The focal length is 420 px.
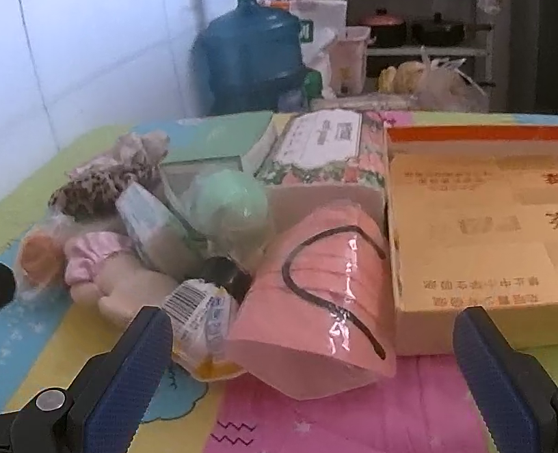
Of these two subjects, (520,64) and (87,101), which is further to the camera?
(520,64)

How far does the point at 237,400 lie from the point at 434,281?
130 mm

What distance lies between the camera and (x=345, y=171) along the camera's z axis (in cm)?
25.0

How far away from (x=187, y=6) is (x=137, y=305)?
3.124 ft

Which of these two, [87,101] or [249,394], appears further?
[87,101]

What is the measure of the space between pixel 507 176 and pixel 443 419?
23.6cm

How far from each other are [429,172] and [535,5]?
169.9cm

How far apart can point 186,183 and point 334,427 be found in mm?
186

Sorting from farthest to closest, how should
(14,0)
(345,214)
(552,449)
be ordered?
(14,0), (345,214), (552,449)

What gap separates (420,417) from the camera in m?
0.168

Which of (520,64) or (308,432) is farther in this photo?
(520,64)

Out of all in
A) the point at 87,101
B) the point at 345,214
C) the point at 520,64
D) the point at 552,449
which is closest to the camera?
the point at 552,449

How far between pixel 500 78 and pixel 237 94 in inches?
62.38

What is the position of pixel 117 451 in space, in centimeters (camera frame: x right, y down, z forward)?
(-3.6, 4.9, 7.9)

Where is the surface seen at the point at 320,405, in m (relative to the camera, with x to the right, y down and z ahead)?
(0.018, 0.085, 0.186)

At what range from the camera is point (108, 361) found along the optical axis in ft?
0.297

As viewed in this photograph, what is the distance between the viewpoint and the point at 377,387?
18.7 centimetres

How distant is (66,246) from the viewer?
0.851 ft

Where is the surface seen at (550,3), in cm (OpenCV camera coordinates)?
(113.3, -93.7, 132.5)

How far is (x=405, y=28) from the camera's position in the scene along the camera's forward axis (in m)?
1.842

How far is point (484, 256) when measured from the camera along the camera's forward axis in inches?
9.66

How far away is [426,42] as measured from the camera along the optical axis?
5.874 feet

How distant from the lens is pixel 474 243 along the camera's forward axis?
25.8cm
